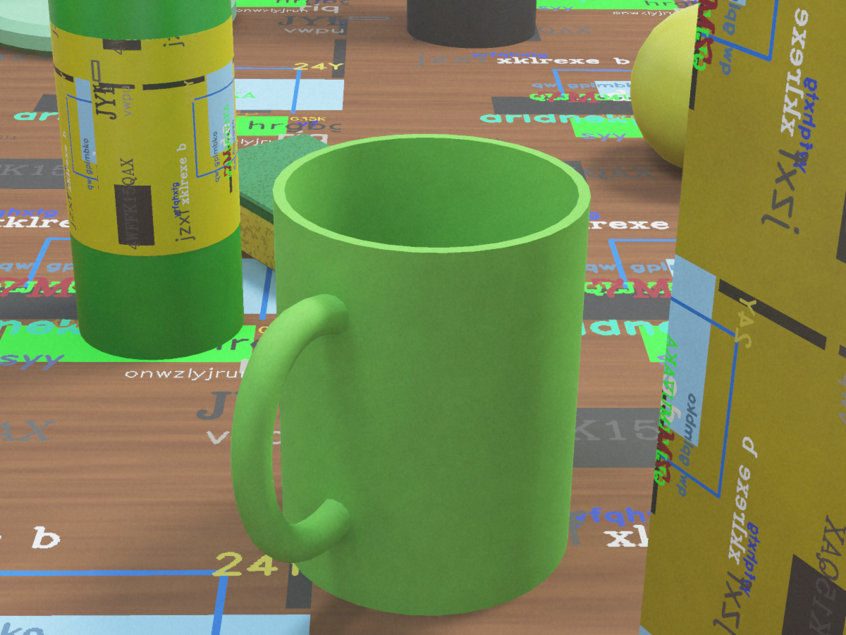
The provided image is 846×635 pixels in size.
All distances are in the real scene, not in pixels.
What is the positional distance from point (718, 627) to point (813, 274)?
9.8 centimetres

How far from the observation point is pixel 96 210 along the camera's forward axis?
0.525m

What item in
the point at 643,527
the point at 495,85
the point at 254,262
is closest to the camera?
the point at 643,527

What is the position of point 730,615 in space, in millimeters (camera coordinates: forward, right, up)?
(360, 71, -69)

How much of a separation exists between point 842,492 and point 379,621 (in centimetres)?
14.5

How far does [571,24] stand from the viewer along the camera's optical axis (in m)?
0.933

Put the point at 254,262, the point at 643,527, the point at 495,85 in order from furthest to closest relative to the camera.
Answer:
1. the point at 495,85
2. the point at 254,262
3. the point at 643,527

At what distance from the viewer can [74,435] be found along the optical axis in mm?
500

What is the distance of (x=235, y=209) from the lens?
546 millimetres

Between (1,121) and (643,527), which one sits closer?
(643,527)

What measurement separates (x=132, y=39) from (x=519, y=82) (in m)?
0.368

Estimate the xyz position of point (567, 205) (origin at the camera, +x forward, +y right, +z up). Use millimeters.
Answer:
(421, 39, 30)

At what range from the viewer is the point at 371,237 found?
45.2cm

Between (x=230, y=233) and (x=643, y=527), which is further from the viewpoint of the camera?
(x=230, y=233)

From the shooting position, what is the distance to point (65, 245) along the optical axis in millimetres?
633

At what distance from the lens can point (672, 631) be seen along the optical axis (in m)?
0.381

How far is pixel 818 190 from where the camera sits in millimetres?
305

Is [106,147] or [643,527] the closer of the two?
[643,527]

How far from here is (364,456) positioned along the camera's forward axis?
40.0cm

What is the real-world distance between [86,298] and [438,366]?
0.204m

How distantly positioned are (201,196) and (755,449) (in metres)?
0.249

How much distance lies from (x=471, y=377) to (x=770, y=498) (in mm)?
84

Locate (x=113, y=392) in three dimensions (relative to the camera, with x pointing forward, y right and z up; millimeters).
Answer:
(525, -104, -25)
